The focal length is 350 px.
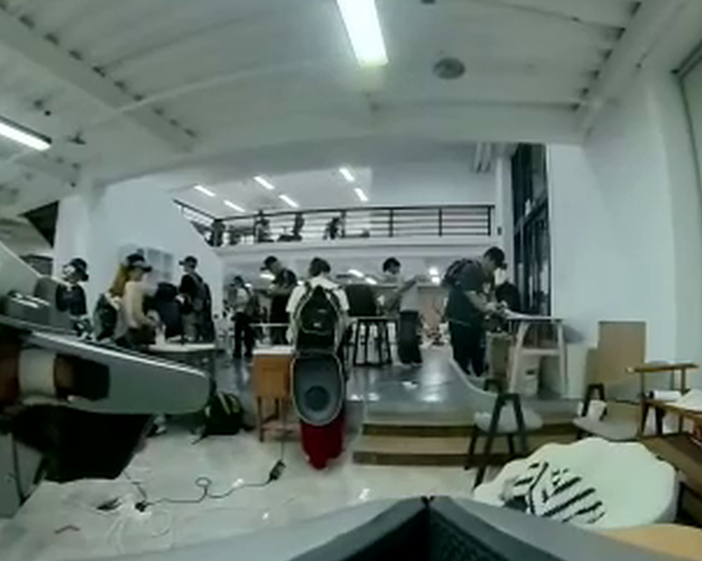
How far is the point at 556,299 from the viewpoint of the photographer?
3.532 meters

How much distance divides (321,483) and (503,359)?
2.267m

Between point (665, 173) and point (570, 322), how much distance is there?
1959mm

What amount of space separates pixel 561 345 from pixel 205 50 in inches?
145.99

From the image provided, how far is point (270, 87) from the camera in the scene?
2.864 metres

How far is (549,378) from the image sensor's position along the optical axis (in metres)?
2.893

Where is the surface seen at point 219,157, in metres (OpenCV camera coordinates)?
(-1.371, -1.266, 3.609)

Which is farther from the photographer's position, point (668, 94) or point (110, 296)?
point (110, 296)

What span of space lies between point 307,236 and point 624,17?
4426 millimetres

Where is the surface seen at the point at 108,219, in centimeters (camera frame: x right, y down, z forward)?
(-339.7, -87.6, 463.9)

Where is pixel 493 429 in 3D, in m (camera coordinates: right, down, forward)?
(0.737, 0.789, 1.649)

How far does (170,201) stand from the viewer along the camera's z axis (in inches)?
218.86

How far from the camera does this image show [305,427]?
2.286 meters

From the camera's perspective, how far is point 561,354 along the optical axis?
2685mm

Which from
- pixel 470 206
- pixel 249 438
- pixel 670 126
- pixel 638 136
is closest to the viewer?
pixel 670 126

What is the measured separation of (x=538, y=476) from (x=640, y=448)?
0.505 m

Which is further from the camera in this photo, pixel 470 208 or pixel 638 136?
pixel 470 208

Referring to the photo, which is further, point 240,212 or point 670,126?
point 240,212

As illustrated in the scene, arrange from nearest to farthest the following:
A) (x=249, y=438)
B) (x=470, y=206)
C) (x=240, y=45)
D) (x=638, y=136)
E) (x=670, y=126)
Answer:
(x=670, y=126), (x=638, y=136), (x=240, y=45), (x=249, y=438), (x=470, y=206)

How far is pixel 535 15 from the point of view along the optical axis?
69.94 inches

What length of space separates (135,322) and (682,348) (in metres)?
4.178

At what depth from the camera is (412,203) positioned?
493.1 cm

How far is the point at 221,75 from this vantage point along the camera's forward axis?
2691 mm
